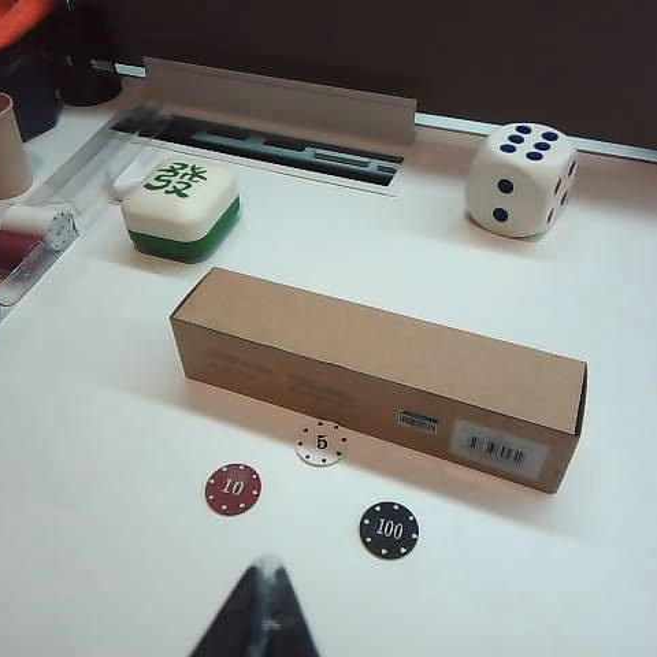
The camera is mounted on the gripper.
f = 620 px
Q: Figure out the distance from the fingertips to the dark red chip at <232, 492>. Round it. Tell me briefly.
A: The dark red chip at <232, 492> is 35cm away.
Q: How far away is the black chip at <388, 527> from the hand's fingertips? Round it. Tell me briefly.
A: The fingertips are 33cm from the black chip at <388, 527>.
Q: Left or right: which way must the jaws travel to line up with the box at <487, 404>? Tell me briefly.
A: That's right.
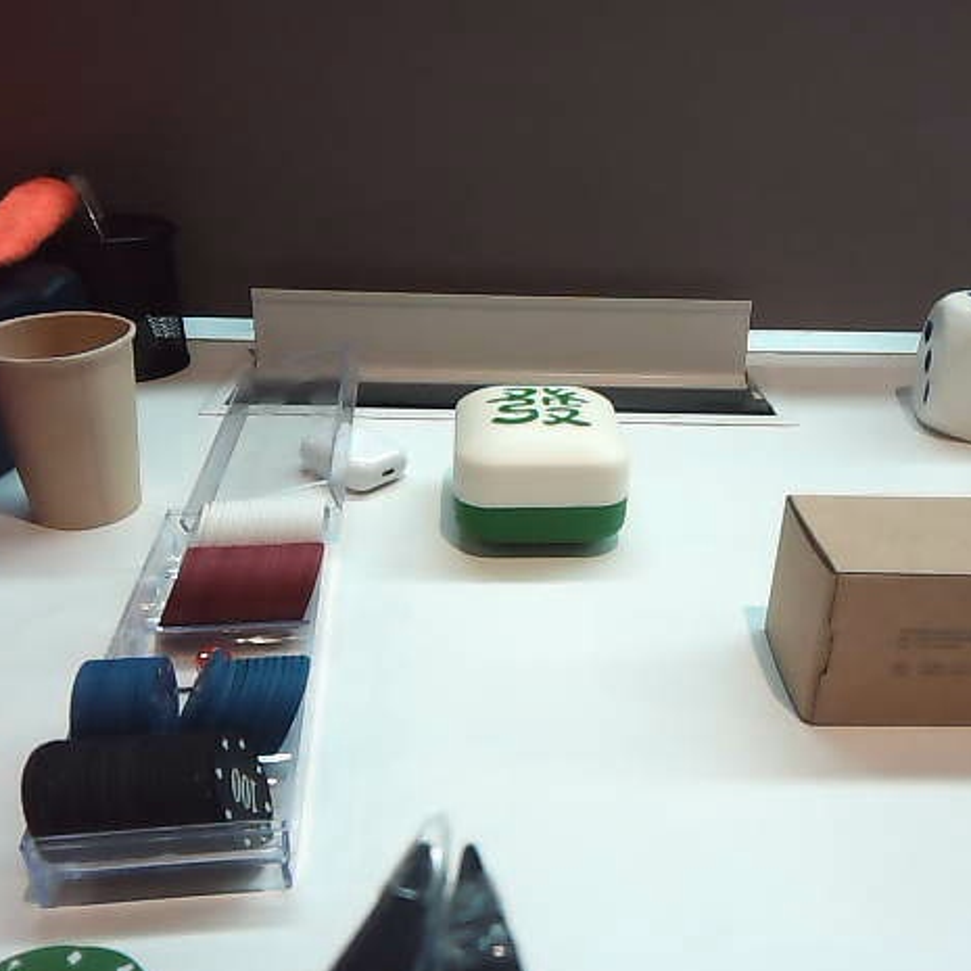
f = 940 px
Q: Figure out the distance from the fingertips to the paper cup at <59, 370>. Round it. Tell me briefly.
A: The paper cup at <59, 370> is 41cm away.
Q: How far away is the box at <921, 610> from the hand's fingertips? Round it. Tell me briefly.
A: The fingertips are 29cm from the box at <921, 610>.
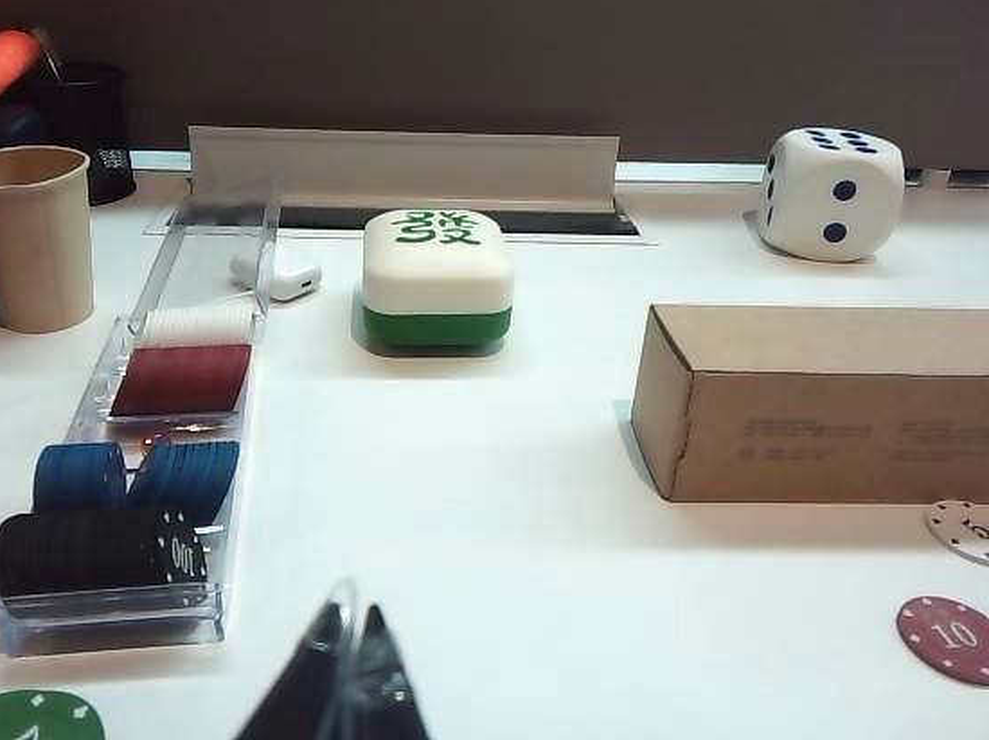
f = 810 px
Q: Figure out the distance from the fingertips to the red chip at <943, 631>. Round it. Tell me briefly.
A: The red chip at <943, 631> is 30cm away.
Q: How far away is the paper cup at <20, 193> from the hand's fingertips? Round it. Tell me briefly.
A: The fingertips are 41cm from the paper cup at <20, 193>.
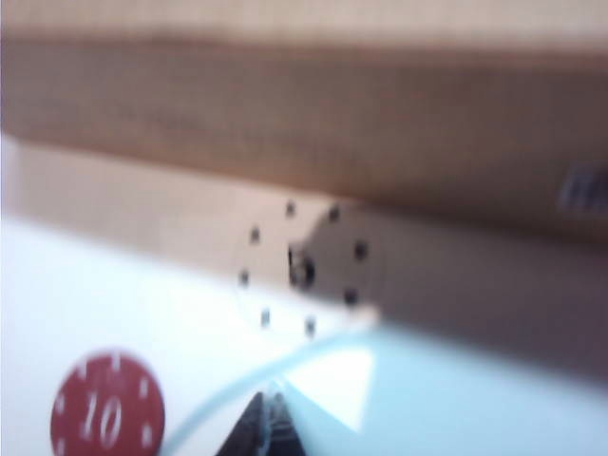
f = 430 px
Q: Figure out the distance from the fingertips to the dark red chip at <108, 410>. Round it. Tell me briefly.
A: The dark red chip at <108, 410> is 5cm away.
